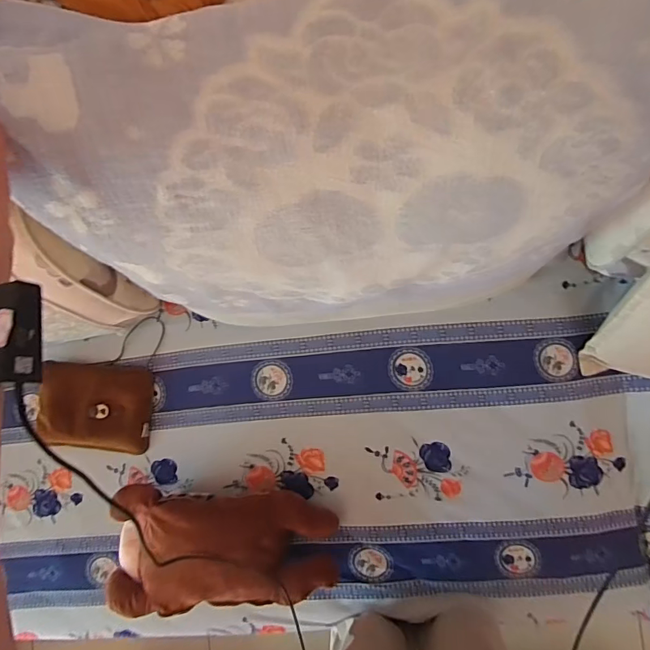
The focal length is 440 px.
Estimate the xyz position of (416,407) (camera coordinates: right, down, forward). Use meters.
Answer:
(0.179, 0.161, 0.870)

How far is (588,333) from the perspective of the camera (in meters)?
0.833

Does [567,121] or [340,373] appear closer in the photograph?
[567,121]

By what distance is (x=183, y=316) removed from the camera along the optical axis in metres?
0.946

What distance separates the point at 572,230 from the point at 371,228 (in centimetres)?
28.5

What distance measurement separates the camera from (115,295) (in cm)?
80.1

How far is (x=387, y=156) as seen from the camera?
41.9cm

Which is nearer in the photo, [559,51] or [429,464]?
[559,51]

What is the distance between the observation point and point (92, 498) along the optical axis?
0.988 meters

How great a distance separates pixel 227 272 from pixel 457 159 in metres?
0.284

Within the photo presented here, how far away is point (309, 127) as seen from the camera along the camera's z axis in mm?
401

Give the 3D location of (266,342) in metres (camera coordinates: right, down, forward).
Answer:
(-0.121, 0.037, 0.922)

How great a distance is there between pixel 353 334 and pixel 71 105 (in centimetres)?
61.0

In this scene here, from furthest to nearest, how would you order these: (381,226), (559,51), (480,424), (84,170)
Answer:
(480,424), (381,226), (84,170), (559,51)

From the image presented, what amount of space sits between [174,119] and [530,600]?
3.286 feet

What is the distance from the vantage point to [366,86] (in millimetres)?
389

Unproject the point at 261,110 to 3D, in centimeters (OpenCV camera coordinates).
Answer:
(-5.6, -19.0, 39.4)

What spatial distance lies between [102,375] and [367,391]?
0.563m

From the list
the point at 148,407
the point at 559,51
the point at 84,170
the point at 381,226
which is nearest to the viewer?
the point at 559,51

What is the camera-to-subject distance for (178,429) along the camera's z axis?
3.130 ft

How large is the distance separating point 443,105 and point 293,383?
62.7 cm

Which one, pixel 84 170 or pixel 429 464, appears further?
pixel 429 464

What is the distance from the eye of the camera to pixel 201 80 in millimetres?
390
